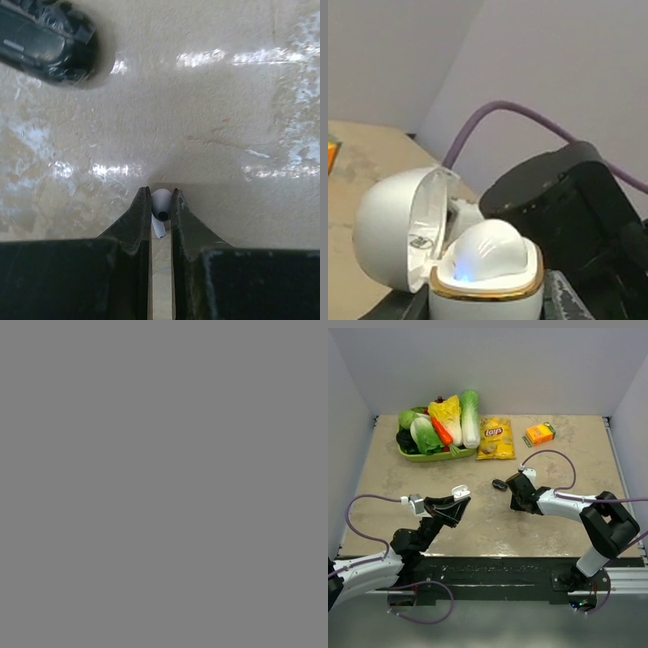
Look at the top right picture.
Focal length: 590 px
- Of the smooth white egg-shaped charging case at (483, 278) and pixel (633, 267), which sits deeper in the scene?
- Pixel (633, 267).
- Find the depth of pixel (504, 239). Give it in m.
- 0.116m.
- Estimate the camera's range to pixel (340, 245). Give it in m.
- 0.600m.
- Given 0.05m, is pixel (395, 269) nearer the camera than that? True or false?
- False.
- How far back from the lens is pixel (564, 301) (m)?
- 0.116m.
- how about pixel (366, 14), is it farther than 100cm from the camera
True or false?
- False.
